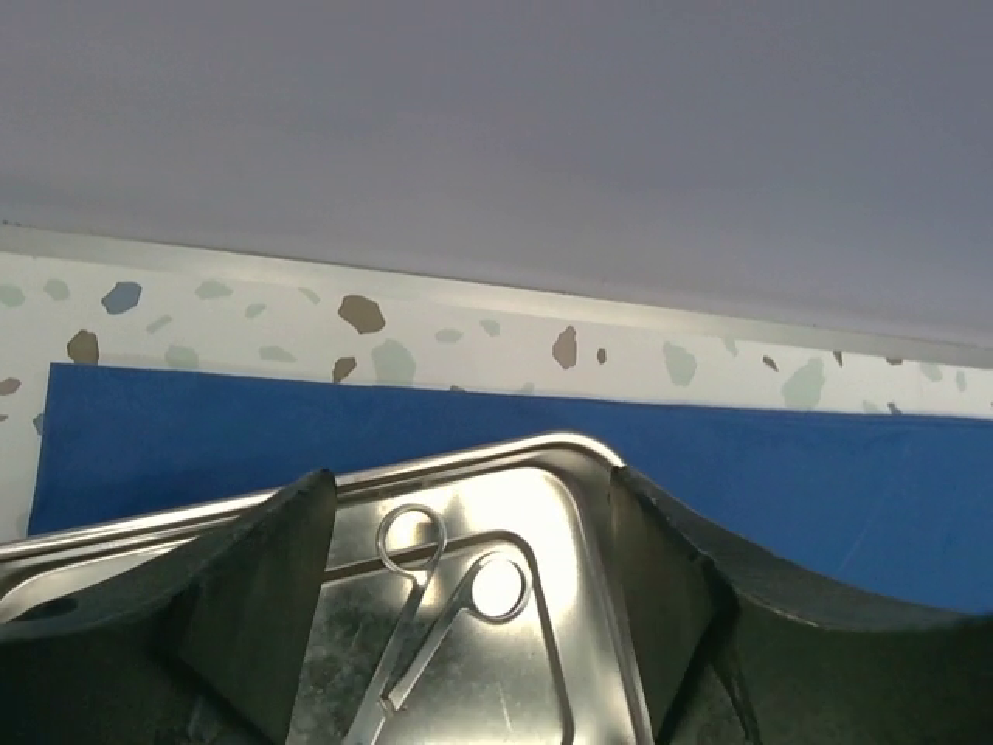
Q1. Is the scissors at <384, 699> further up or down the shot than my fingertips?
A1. Down.

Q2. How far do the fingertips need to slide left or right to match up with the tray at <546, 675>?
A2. Right 2.5cm.

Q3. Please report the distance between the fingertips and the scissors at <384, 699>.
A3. 13.4cm.

